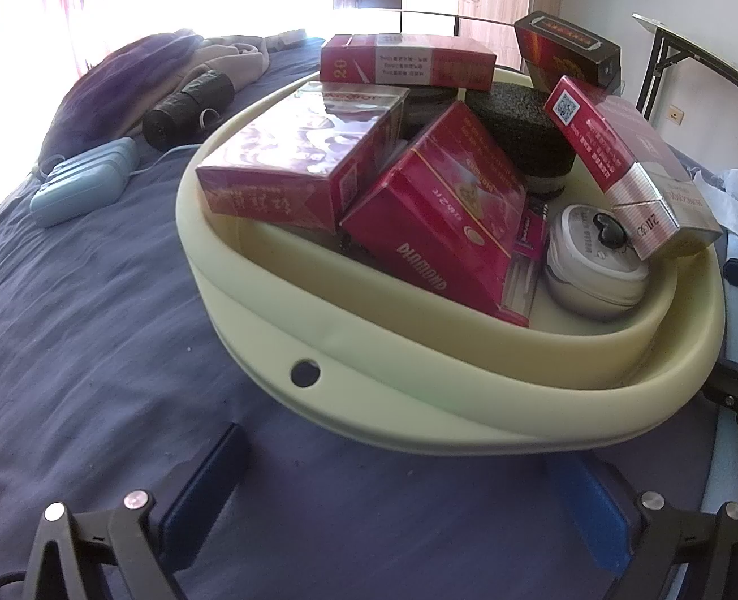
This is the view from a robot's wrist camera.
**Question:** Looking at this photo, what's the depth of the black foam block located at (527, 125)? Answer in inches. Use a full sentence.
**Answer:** The camera sees the black foam block located at (527, 125) at a depth of 4.5 in.

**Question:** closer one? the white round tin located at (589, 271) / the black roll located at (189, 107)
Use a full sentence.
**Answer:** Between the white round tin located at (589, 271) and the black roll located at (189, 107), the lens is nearest to the white round tin.

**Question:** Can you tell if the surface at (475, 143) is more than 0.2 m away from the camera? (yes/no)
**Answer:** No.

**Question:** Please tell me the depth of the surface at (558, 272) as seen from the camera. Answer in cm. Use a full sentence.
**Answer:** Relative to the camera, the surface at (558, 272) sits at a depth of 10.0 cm.

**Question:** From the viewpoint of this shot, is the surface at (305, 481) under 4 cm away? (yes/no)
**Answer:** No.

